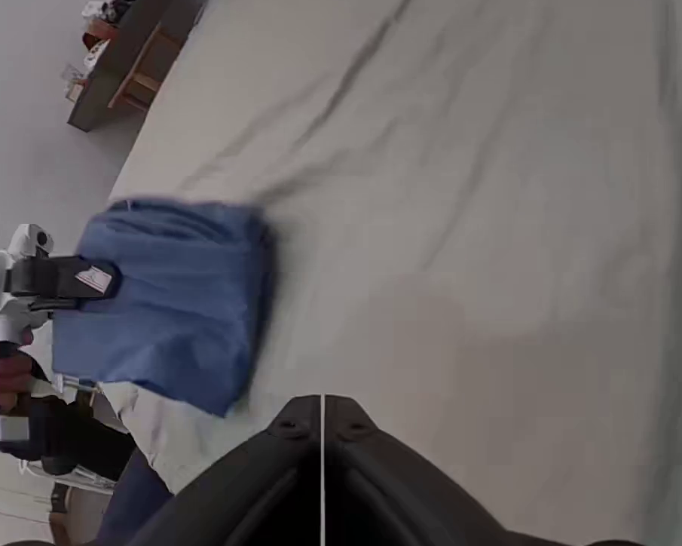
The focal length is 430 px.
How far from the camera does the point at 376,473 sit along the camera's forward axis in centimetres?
7.9

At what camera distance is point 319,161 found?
1.272 feet

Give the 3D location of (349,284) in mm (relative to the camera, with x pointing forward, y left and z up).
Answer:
(306, -6, -8)

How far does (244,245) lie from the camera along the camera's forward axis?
0.361 meters

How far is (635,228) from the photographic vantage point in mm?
177

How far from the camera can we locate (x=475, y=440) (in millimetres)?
205

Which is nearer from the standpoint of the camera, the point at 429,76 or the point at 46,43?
the point at 429,76

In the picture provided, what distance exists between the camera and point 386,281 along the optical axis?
0.929ft

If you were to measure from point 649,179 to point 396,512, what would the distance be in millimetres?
200

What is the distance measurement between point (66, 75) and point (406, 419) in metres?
2.572

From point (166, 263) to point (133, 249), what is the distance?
39mm

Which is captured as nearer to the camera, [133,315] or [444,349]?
[444,349]

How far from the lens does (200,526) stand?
0.063 meters

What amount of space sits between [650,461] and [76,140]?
2.656 metres

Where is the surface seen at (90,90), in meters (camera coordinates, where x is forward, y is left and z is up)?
(1.554, 1.103, 0.780)

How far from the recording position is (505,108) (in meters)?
0.254

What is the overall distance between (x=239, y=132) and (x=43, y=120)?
2.146m

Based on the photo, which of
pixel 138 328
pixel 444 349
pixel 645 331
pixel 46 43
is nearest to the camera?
pixel 645 331

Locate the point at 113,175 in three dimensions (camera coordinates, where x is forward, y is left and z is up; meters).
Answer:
(2.227, 1.332, 0.548)

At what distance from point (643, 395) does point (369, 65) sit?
1.178 feet

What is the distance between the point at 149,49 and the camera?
144.0 cm

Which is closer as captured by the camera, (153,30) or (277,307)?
(277,307)

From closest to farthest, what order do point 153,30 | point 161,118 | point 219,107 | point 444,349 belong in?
point 444,349 < point 219,107 < point 161,118 < point 153,30
